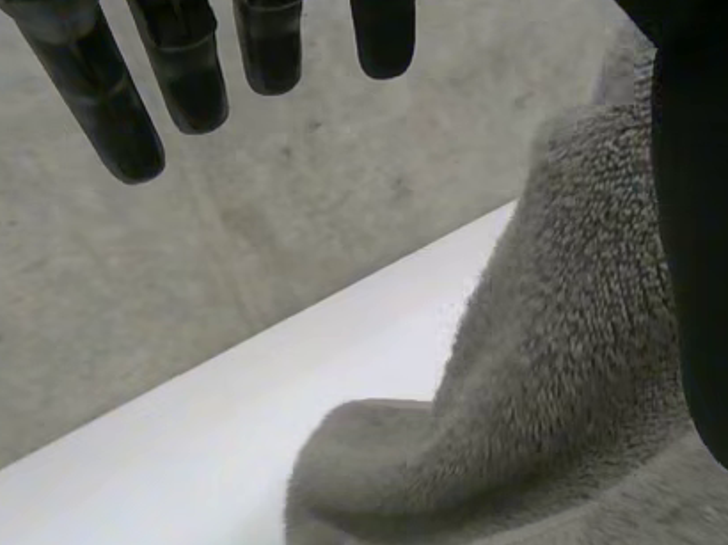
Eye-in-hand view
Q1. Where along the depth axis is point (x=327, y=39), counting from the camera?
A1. Roughly 72.8 cm

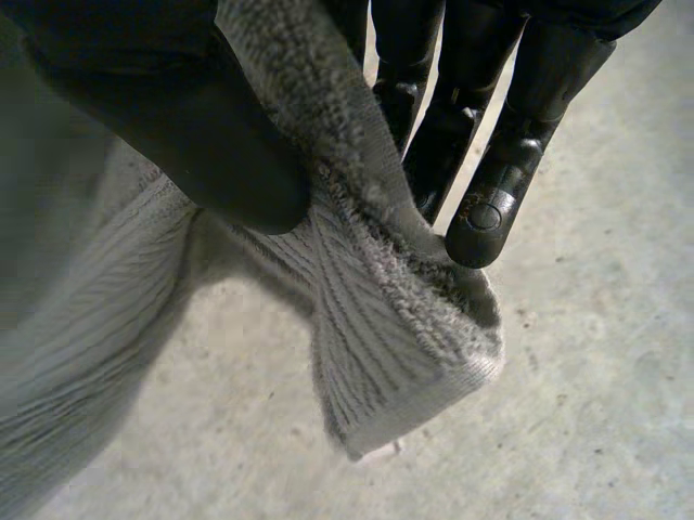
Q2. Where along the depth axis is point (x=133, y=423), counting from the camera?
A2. Roughly 50.5 cm

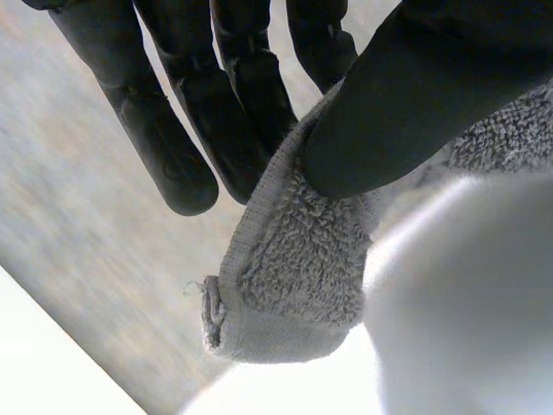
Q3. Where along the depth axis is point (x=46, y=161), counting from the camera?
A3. Roughly 57.5 cm

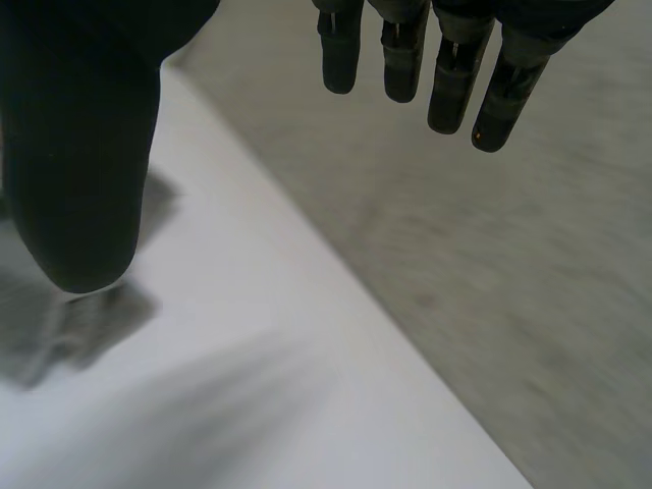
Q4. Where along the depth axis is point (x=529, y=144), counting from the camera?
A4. Roughly 59.0 cm

